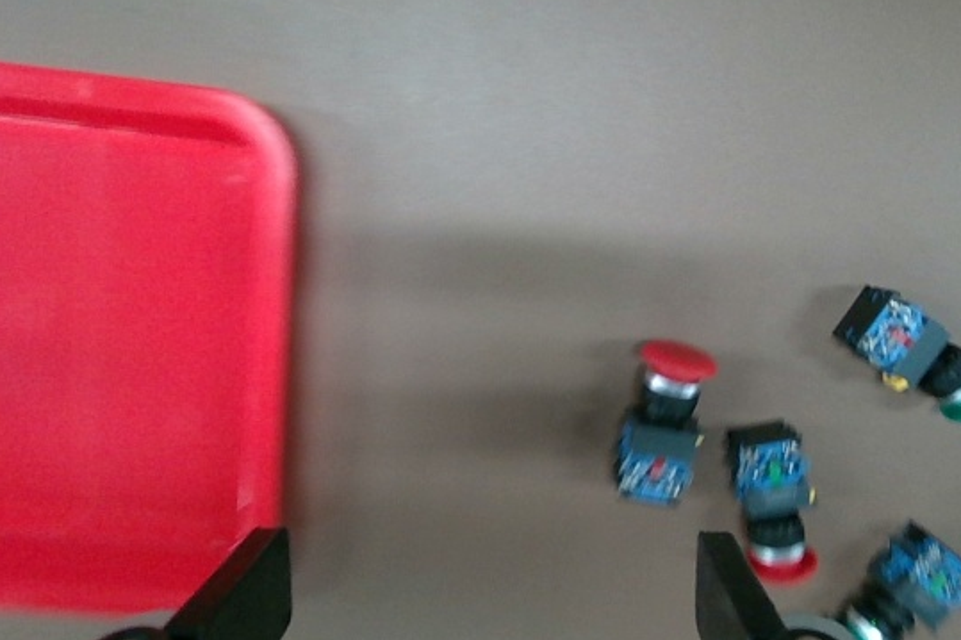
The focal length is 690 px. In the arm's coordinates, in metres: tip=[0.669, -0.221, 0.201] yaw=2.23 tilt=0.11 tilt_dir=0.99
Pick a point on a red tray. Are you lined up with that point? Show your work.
Red tray: at (131, 204)
Where the gripper would land: (504, 328)
Offset right in the image ~ -0.184 m
Offset up in the image ~ 0.069 m
Image right, in the arm's axes = (cos(yaw), sin(yaw)) = (cos(2.23), sin(2.23)) = (-0.612, 0.790)
Image up, in the arm's axes = (-sin(yaw), cos(yaw)) = (-0.790, -0.612)
Move = offset right * image right + offset up * image up = -0.184 * (-0.612, 0.790) + 0.069 * (-0.790, -0.612) = (0.058, -0.188) m
Target = tip + move = (0.669, -0.221) + (0.058, -0.188) = (0.727, -0.409) m
Length of the move = sqrt(0.058**2 + (-0.188)**2) = 0.197 m
Lined up (within 0.02 m)? 0.197 >= 0.02, so no
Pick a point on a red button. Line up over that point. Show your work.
Red button: at (678, 361)
Where the gripper would land: (504, 328)
Offset right in the image ~ 0.086 m
Offset up in the image ~ -0.012 m
Image right, in the arm's axes = (cos(yaw), sin(yaw)) = (cos(2.23), sin(2.23)) = (-0.612, 0.790)
Image up, in the arm's axes = (-sin(yaw), cos(yaw)) = (-0.790, -0.612)
Move = offset right * image right + offset up * image up = 0.086 * (-0.612, 0.790) + (-0.012) * (-0.790, -0.612) = (-0.043, 0.075) m
Target = tip + move = (0.669, -0.221) + (-0.043, 0.075) = (0.626, -0.146) m
Length of the move = sqrt((-0.043)**2 + 0.075**2) = 0.086 m
Lined up before the move (within 0.02 m)? 0.086 >= 0.02, so no
